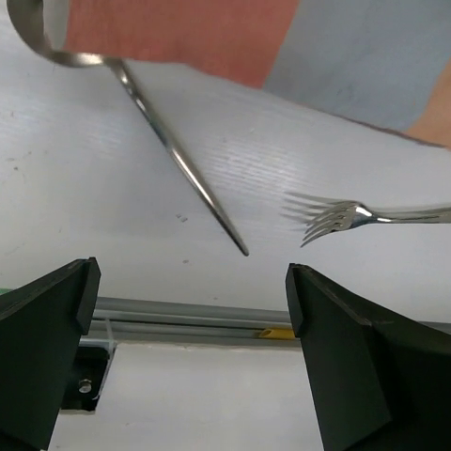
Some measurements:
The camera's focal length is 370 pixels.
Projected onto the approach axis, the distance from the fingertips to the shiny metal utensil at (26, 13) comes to 3.1 inches.
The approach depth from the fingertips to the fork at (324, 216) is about 3.9 inches.
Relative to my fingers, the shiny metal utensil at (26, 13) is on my left.
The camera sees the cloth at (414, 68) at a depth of 8.0 inches.
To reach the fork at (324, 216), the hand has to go right.
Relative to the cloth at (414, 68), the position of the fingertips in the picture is lower.
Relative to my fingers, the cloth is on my right.
